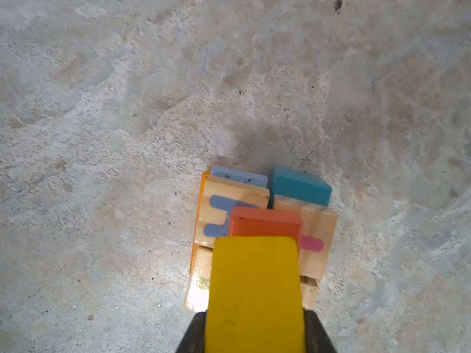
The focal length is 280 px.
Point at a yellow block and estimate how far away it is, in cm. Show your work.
Pixel: (254, 331)
Endpoints: (207, 313), (303, 314)
Size in pixels = √((303 - 207)² + (314 - 313)²) = 96 px
Physical size ≈ 2.9 cm
Depth = focal length · physical size / size in pixels = 280 · 2.9 / 96 = 8.5 cm
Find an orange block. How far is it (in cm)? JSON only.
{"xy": [251, 222], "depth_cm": 11.0}
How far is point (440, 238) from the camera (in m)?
0.171
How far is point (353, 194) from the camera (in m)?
0.168
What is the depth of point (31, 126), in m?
0.167
